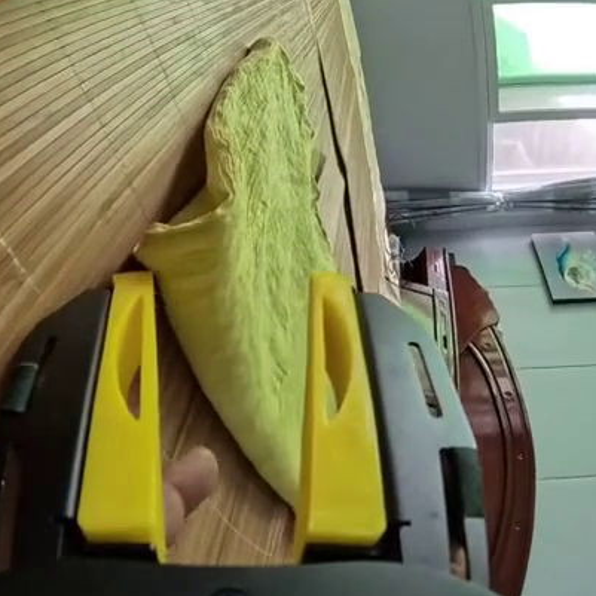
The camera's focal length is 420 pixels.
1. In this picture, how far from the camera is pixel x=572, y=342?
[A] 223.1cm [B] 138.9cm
[A] 223.1cm
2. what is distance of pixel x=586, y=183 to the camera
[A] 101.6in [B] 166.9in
[A] 101.6in
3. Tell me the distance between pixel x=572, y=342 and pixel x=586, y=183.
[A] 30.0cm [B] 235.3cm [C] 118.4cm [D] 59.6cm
[C] 118.4cm
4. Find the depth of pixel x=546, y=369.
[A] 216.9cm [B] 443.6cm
[A] 216.9cm
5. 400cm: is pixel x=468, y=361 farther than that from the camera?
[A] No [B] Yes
[A] No
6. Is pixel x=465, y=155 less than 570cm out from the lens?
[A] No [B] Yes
[B] Yes
